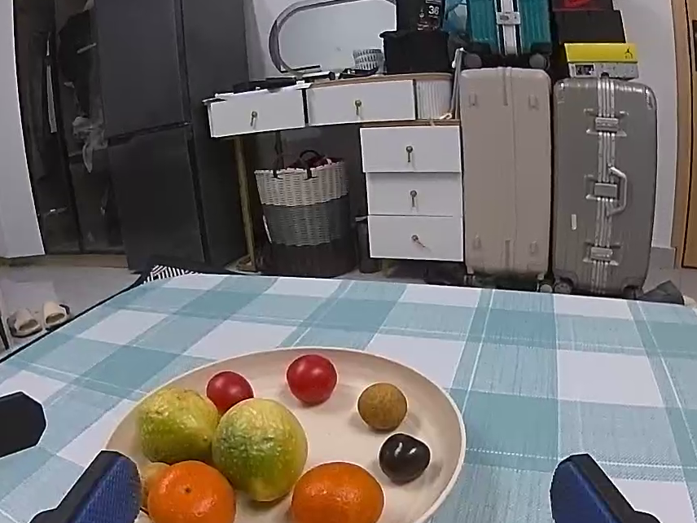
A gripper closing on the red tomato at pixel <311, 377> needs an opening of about 3.4 centimetres.
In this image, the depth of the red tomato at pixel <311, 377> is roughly 33.5 centimetres.
